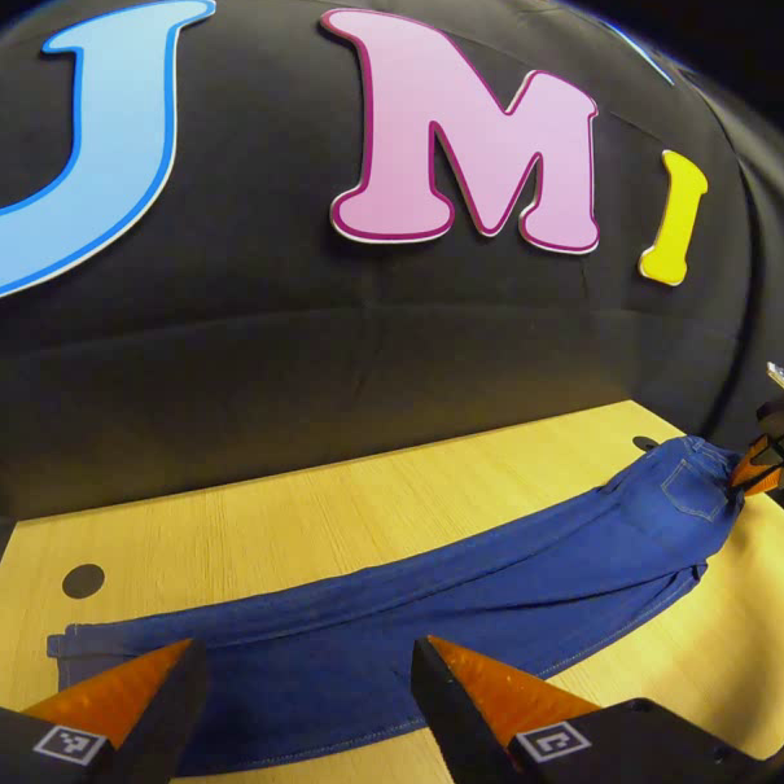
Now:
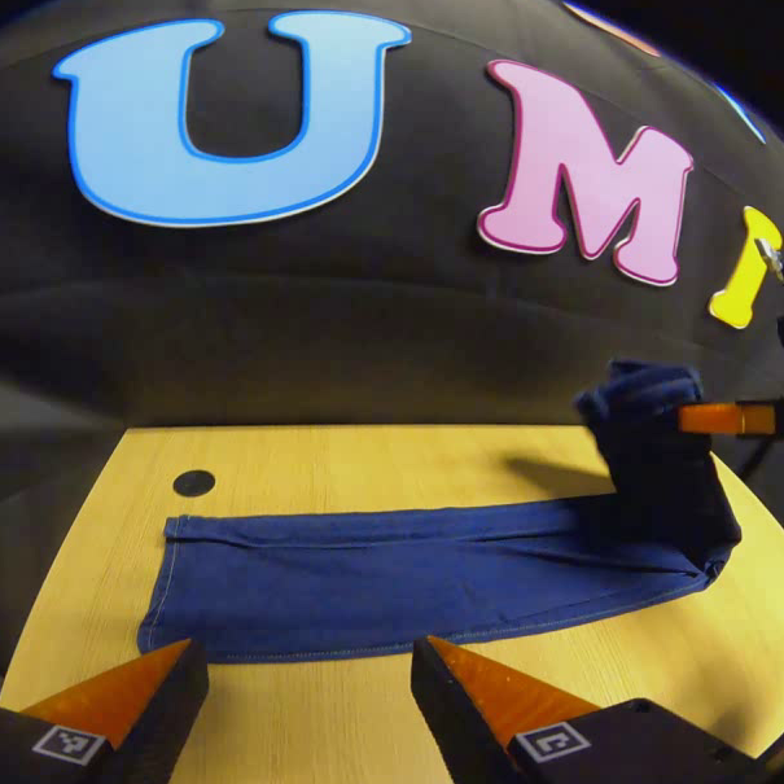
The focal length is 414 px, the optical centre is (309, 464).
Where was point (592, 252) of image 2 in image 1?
[492, 226]
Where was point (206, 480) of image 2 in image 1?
[95, 575]
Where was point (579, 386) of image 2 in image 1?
[505, 384]
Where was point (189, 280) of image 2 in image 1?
[3, 363]
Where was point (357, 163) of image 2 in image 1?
[152, 173]
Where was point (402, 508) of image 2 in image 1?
[313, 579]
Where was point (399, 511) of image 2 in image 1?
[310, 583]
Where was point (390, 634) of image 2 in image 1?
[316, 740]
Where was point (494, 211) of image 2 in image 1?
[350, 197]
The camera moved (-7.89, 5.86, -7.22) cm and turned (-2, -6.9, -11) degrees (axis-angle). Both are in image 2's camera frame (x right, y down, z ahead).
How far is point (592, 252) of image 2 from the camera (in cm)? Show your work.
Match in image 1: (492, 226)
Lens distortion: too large to triangulate
Estimated depth ≈ 33.4 cm
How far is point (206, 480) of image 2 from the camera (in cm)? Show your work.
Match in image 1: (95, 575)
Lens distortion: too large to triangulate
Estimated depth ≈ 49.7 cm
